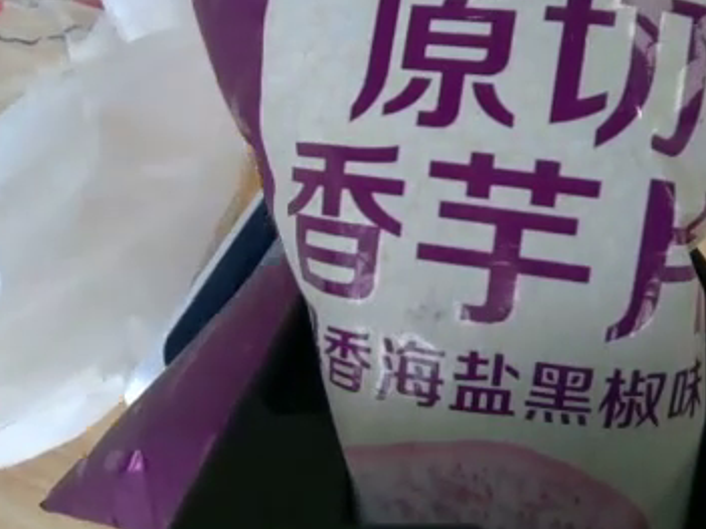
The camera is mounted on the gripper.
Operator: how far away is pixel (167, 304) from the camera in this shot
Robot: 0.229 meters
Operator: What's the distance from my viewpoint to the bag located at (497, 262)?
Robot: 0.063 meters
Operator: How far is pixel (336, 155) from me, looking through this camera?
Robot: 0.066 meters
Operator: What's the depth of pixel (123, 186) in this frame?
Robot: 0.208 meters
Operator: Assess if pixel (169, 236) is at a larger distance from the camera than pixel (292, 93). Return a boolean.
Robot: true
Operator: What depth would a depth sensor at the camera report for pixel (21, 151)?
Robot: 0.183 meters
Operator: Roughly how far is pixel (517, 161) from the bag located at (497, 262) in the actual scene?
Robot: 0.010 meters
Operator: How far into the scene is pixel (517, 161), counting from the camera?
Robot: 0.061 meters
